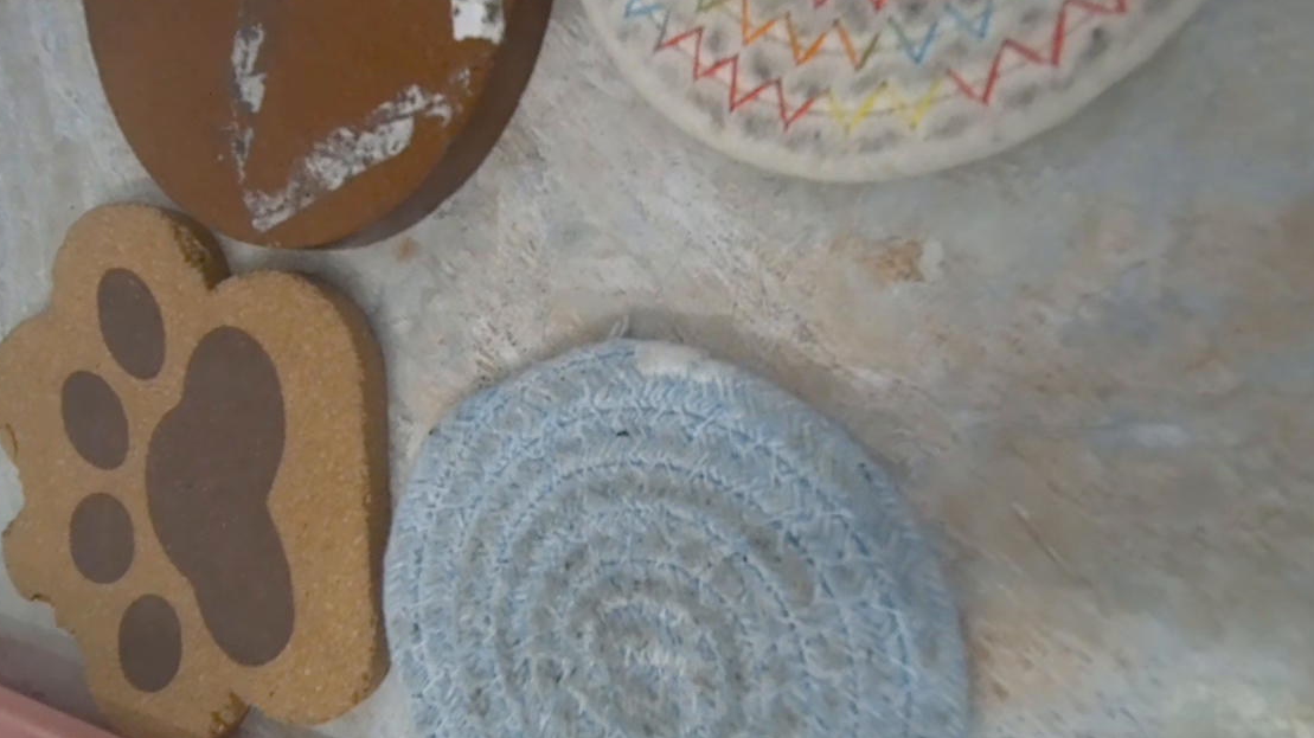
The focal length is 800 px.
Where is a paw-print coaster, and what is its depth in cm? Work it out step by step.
Pixel: (188, 393)
Edge pixels: (171, 214), (218, 736)
Size in the image = sqrt((218 - 171)**2 + (736 - 214)**2) = 524 px
Actual size ~ 11.4 cm
Distance from the camera = focal length * actual size / size in the image = 800 * 11.4 / 524 = 17.4 cm
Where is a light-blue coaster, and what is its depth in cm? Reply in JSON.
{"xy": [670, 610], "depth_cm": 13.9}
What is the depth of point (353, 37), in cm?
15.3
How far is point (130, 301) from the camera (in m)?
0.186
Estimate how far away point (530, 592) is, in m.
0.152
